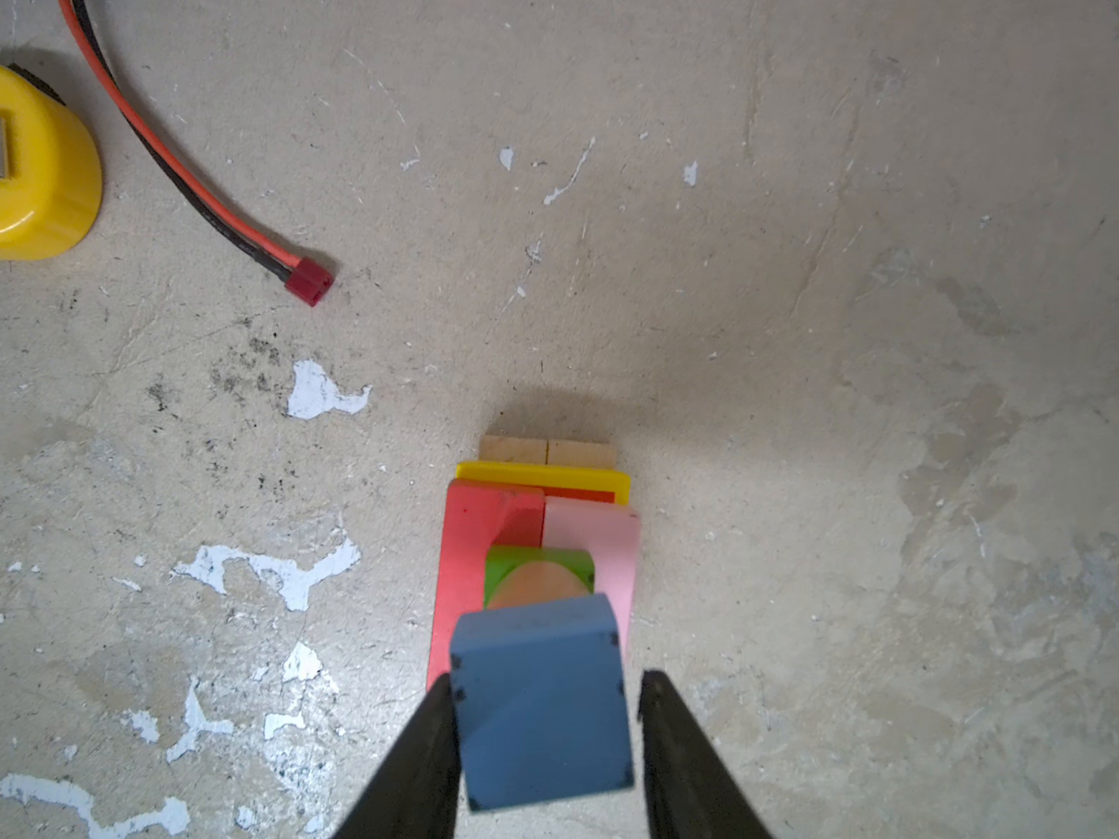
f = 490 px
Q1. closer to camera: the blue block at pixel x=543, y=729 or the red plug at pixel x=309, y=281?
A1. blue block

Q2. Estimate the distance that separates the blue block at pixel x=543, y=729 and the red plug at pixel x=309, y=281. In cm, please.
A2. 16.0

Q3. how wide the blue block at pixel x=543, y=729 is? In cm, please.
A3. 2.9

